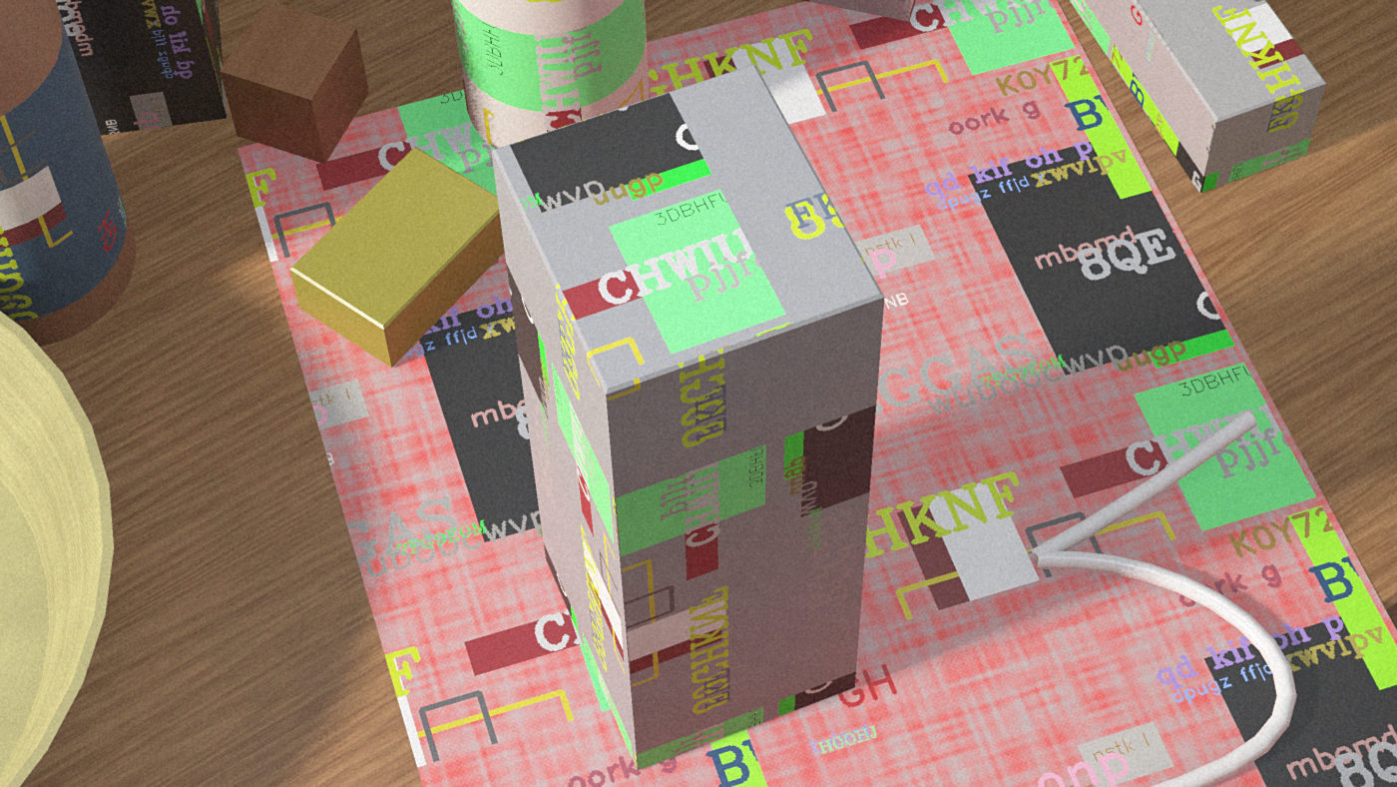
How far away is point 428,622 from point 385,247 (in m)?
0.122

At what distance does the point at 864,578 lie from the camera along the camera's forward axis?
750 millimetres

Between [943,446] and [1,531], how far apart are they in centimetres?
28.2

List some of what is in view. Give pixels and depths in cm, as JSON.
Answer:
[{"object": "block", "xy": [400, 257], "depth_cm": 78.9}]

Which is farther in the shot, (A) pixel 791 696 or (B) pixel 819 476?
(A) pixel 791 696

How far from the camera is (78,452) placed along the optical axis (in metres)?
0.732

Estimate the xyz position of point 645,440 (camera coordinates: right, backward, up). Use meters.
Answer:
(-0.012, -0.579, -0.011)

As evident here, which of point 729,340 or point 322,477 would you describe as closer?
point 729,340

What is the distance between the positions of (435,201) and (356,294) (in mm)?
42

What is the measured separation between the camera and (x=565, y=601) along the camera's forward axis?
744 mm

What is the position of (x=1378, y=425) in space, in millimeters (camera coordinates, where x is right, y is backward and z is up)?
(206, -777, -10)

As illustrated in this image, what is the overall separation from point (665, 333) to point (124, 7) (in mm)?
309

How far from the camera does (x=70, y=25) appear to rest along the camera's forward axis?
801mm

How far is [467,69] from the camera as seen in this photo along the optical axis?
31.98 inches

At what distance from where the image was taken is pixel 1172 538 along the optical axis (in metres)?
0.756

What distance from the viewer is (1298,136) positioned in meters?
0.822

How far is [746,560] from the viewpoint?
0.643 meters

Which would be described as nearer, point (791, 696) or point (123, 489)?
point (791, 696)
